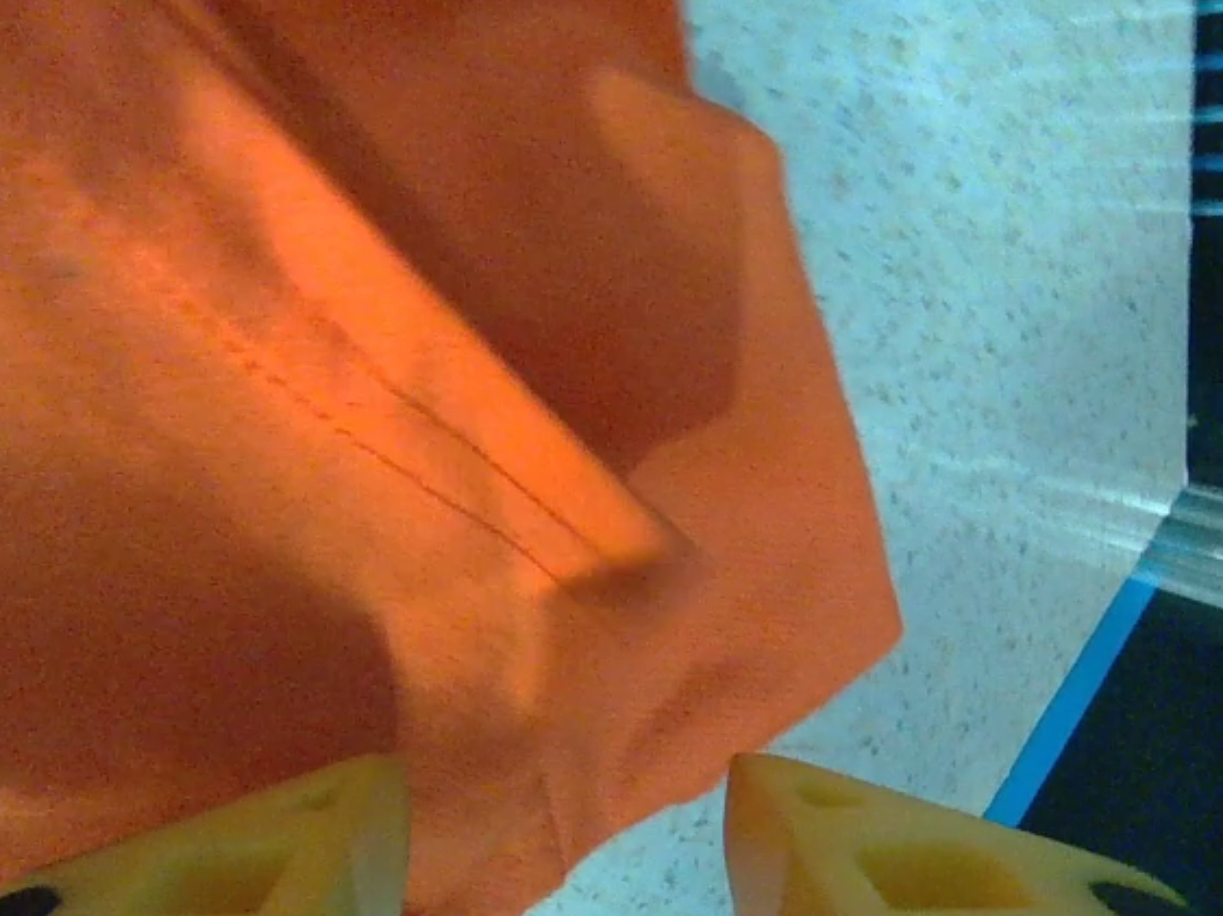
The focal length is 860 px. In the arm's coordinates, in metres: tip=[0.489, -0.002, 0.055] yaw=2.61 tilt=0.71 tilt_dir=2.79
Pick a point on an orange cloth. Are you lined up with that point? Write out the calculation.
Orange cloth: pixel (218, 521)
Where the gripper would land if lowered straight down: (437, 695)
Offset right in the picture ≈ -0.022 m
Offset up in the picture ≈ 0.029 m
Picture right, in the arm's axes = (cos(yaw), sin(yaw)) = (cos(2.61), sin(2.61)) = (-0.862, 0.507)
Picture up, in the arm's axes = (-sin(yaw), cos(yaw)) = (-0.507, -0.862)
Move = offset right × picture right + offset up × picture up = -0.022 × (-0.862, 0.507) + 0.029 × (-0.507, -0.862) = (0.004, -0.036) m
Goal = tip + move = (0.489, -0.002) + (0.004, -0.036) = (0.493, -0.038) m
Length of the move = √(0.004² + (-0.036)²) = 0.036 m
Lined up (within 0.02 m)? 0.036 ≥ 0.02, so no
